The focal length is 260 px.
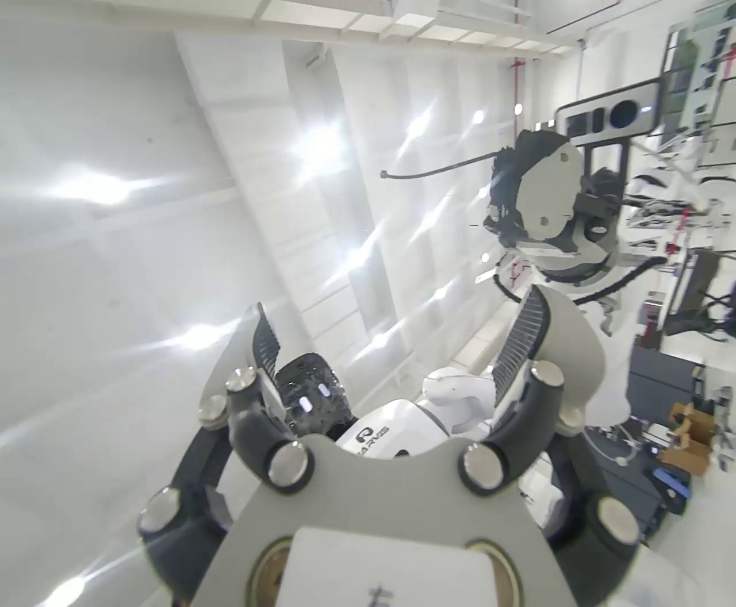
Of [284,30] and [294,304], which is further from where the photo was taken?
[294,304]

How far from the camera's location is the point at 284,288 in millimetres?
2983

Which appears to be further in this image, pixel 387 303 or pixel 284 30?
pixel 387 303

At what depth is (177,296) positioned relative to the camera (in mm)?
2337

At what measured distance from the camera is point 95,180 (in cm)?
187.3

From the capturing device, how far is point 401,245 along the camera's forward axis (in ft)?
13.783

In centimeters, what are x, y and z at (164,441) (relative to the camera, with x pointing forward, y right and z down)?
(253.2, -222.4, 155.5)

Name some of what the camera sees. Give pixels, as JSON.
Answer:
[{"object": "thin black zip tie", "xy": [437, 169]}]

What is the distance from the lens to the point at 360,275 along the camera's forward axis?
391.7cm

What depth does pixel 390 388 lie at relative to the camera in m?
4.673

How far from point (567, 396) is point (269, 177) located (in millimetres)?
2958

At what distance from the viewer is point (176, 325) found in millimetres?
2397

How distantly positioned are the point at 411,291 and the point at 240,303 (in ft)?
9.008

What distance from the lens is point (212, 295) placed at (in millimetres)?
2532

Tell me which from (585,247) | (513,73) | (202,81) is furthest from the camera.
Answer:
(513,73)

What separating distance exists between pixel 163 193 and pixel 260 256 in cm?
92.3

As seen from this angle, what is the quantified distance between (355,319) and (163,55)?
3.199 metres

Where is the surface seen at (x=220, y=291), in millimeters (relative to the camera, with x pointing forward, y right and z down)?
(2582, -1716, 83)
